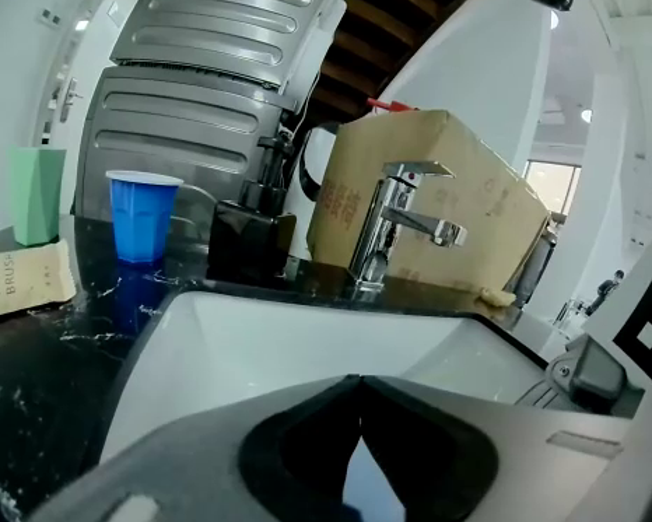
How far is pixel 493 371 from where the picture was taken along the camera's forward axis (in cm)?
23.2

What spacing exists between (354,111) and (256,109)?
1.729 meters

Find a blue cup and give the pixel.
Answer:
(139, 214)

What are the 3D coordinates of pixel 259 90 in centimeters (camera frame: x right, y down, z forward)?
(-15.9, -38.3, 40.6)

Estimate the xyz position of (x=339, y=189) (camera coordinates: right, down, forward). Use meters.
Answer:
(0.033, -0.191, 0.552)

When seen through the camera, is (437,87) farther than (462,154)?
Yes

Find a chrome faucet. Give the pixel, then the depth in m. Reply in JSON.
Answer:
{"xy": [386, 223], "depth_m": 0.265}

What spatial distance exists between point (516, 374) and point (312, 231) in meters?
0.669

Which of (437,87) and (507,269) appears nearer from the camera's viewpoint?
(507,269)

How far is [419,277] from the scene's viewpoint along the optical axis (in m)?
0.402

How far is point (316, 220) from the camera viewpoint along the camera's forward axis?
710mm

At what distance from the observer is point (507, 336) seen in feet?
0.823

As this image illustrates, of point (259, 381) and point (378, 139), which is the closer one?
point (259, 381)

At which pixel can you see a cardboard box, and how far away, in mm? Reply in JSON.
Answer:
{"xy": [465, 178], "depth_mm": 315}

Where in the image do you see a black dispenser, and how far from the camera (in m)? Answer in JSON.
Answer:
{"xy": [249, 235], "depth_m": 0.191}

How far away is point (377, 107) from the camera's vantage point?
22.04 inches

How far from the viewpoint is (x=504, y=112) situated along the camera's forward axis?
607mm

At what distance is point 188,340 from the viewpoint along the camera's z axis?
0.574 feet

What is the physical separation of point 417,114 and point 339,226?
0.982 ft

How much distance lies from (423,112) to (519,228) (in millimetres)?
396

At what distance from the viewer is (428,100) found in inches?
42.58
